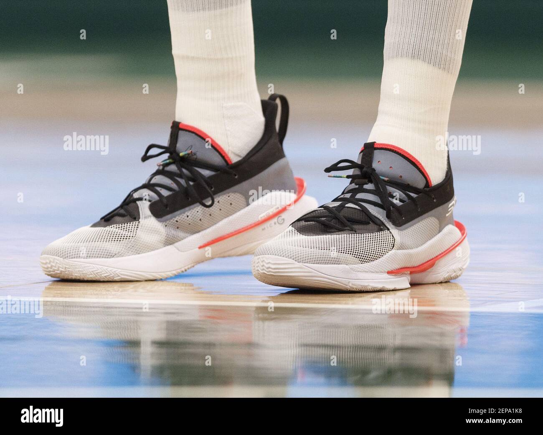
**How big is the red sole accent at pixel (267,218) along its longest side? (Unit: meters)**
roughly 0.13 meters

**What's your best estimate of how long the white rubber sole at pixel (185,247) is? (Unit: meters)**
roughly 0.28 meters

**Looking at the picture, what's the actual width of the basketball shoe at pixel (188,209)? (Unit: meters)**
roughly 0.13 meters

